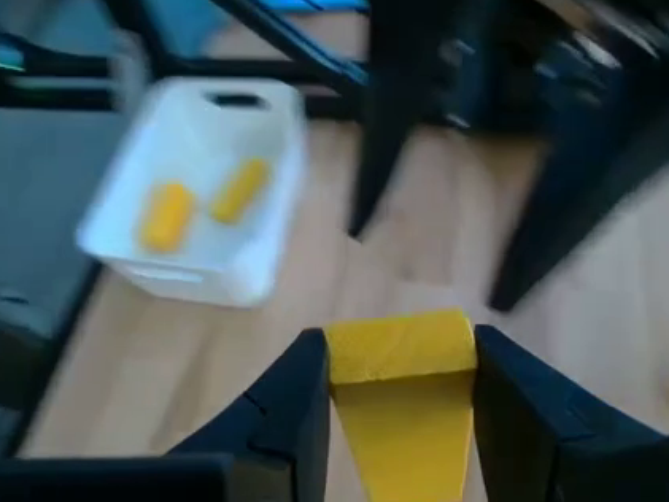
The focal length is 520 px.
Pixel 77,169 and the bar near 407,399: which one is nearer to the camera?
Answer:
bar near 407,399
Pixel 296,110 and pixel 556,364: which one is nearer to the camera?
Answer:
pixel 556,364
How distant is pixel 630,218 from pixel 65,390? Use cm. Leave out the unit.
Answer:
49.6
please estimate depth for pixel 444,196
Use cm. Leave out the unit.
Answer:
47.5
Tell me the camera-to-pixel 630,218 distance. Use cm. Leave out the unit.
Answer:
43.7
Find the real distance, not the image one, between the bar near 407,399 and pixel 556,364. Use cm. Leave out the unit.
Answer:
32.2
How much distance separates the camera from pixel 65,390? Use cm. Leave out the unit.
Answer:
42.4
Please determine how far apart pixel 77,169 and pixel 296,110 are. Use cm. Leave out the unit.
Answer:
162.8
